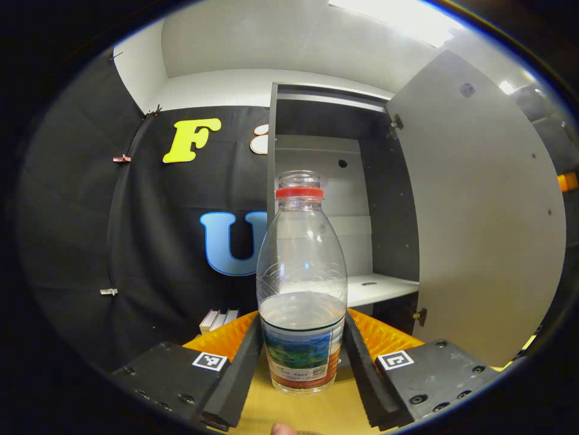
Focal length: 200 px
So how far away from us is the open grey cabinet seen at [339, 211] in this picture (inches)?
Roughly 26.2 inches from the viewpoint.

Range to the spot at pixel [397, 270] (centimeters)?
Approximately 48.5 centimeters.

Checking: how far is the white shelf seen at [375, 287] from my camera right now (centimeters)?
Estimated at 43.5 centimeters.

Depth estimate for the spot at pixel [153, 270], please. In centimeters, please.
Estimated at 67.6 centimeters.

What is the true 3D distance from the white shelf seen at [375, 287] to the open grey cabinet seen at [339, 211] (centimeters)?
Looks like 32.7 centimeters.

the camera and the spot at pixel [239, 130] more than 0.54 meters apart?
Yes

